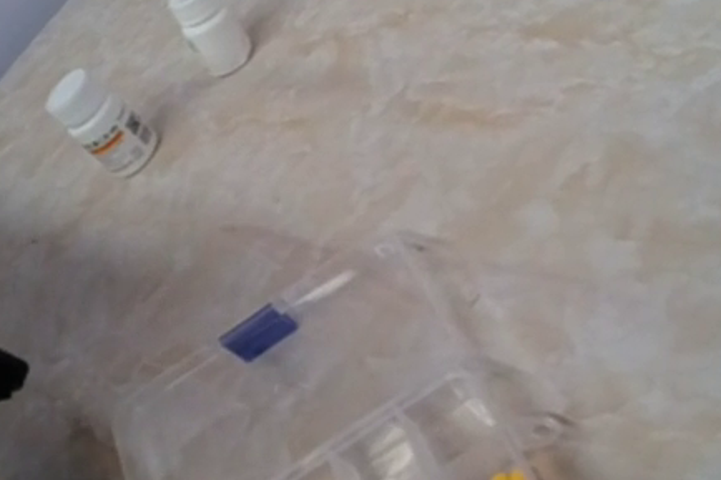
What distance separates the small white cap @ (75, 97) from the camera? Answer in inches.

16.3 inches, roughly.

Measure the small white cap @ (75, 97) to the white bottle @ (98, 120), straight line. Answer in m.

About 0.018 metres.

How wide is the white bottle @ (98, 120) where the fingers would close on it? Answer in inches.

I'd put it at 1.3 inches.

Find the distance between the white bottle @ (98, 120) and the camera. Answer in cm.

Looks like 42.6 centimetres.

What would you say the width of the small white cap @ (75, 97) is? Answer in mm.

Something like 27 millimetres.

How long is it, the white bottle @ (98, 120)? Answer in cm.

Best guess, 6.3 centimetres.

